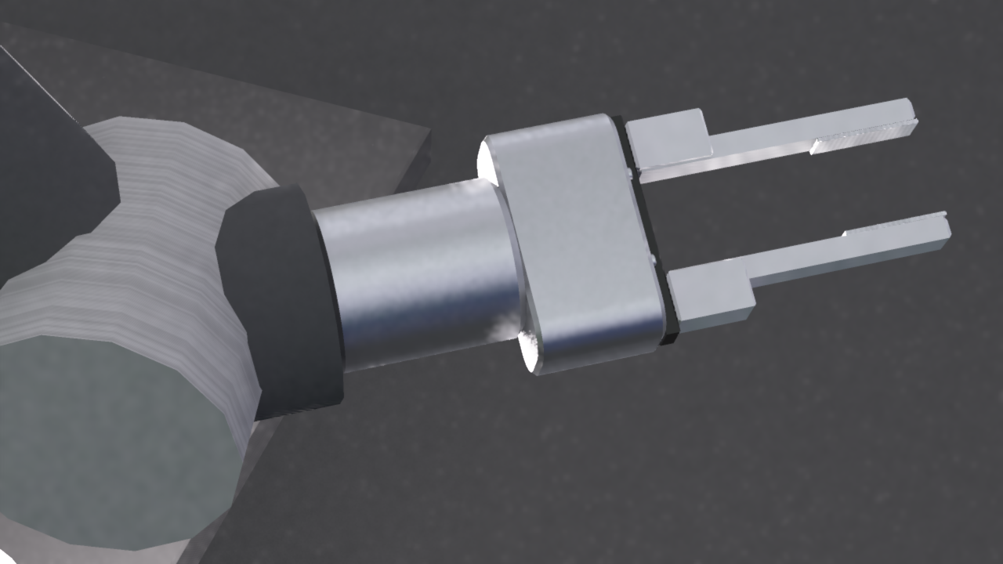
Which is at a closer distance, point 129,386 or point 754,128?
point 129,386

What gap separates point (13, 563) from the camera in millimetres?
1311

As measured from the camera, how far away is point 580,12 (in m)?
3.203

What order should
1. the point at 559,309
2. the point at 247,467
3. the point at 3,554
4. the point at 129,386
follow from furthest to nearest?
the point at 247,467 > the point at 3,554 > the point at 559,309 > the point at 129,386

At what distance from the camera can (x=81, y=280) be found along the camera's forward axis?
0.904 m

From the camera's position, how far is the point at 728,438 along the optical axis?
106.12 inches

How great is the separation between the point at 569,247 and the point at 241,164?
12.2 cm

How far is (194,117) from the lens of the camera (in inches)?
63.52

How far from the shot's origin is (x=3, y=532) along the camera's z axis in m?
1.368

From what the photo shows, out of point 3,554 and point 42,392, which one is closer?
point 42,392

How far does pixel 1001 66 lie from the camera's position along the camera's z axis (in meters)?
3.149

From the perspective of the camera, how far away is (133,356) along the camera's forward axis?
0.886m

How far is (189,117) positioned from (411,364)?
1164 millimetres

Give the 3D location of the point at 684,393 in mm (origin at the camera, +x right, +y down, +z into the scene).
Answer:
(186, 114, 2740)

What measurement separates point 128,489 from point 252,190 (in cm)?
11.7

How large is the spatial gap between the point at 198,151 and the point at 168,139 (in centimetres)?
1.1

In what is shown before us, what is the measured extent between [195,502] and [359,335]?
82 millimetres

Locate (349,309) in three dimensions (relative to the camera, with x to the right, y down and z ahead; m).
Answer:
(-0.054, 0.009, 0.945)

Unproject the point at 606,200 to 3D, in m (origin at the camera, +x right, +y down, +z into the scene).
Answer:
(0.038, -0.030, 0.974)

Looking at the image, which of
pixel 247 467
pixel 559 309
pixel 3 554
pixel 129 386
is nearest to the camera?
pixel 129 386

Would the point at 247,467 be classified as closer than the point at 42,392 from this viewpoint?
No

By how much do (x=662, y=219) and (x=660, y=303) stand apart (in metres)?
1.975

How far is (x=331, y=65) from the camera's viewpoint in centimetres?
311.5
